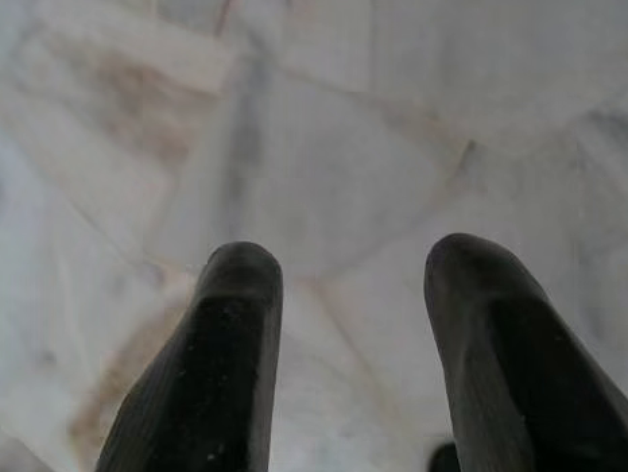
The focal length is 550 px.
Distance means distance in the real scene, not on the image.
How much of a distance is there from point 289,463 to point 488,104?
518 millimetres

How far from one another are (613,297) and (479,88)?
1.023ft

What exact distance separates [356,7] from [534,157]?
0.321m

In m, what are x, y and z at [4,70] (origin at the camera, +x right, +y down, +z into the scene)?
(-0.469, -0.250, 0.828)

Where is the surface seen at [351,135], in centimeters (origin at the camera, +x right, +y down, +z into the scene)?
(4.9, -13.1, 71.4)

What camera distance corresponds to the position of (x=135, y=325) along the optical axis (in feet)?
2.312

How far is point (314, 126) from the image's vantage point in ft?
2.373

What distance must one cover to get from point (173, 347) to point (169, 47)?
2.624ft

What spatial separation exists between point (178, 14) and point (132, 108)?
157 mm

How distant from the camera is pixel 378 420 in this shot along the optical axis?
0.646m

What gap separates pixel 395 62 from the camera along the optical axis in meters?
0.734

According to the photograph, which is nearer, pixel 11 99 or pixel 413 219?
pixel 413 219

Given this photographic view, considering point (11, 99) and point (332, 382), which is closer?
point (332, 382)

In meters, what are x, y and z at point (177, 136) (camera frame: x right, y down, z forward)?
(-0.188, -0.136, 0.751)

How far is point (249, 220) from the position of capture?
70.8cm

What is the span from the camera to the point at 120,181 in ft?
2.474

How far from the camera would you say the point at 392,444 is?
0.639m

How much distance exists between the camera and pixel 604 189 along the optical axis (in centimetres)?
66.3

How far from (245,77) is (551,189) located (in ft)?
1.408

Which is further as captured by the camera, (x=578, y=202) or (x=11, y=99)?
(x=11, y=99)

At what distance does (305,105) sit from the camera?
2.399 ft
